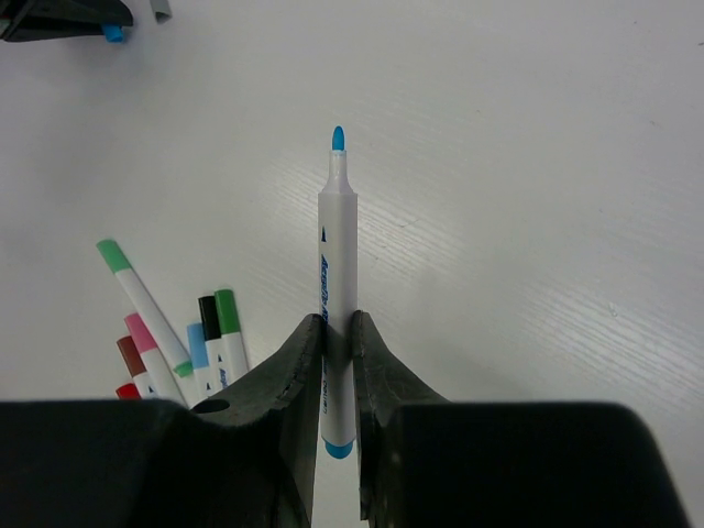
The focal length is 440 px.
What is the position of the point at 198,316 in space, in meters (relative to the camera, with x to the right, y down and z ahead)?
(-0.108, 0.034, 0.302)

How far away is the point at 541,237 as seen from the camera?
24.8cm

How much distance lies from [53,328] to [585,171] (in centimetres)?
39.0

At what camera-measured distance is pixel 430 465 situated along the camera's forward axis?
0.032 metres

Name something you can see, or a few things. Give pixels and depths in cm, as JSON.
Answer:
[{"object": "capped pens", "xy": [149, 306], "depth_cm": 31.1}, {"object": "uncapped blue pen", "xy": [338, 220], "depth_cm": 13.5}]

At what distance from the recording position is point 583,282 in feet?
0.786

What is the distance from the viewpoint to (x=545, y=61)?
0.843 feet

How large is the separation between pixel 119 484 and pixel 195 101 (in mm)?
337

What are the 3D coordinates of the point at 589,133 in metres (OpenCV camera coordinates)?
(0.134, -0.076, 0.246)

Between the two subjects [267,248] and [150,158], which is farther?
[150,158]

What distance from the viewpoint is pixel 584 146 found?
24.6 cm

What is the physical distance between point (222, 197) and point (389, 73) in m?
0.141

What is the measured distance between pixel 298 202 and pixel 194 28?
16.8 centimetres

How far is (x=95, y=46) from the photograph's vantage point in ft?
1.157

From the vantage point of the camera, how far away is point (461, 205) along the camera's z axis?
26.1cm

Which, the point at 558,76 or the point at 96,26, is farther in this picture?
the point at 96,26

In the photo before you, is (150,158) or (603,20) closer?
(603,20)

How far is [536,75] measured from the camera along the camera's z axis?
10.14 inches
